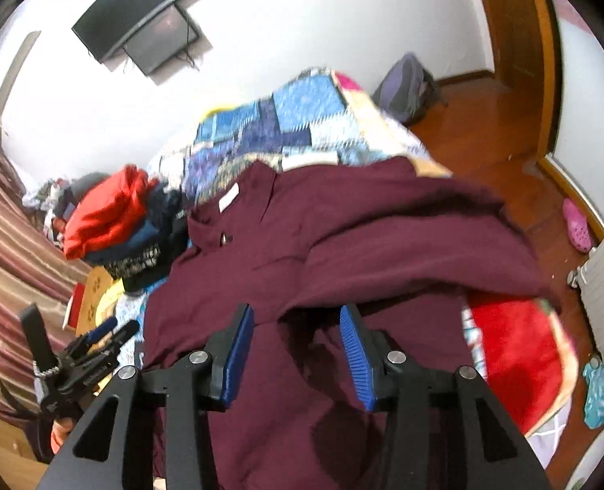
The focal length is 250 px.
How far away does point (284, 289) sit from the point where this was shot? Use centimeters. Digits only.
21.9
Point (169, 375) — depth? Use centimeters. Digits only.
6.2
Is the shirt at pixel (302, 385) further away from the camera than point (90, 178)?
nope
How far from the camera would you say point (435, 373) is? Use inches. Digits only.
2.7
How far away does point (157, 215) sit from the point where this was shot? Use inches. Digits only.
19.2
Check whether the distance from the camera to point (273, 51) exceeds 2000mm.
nope
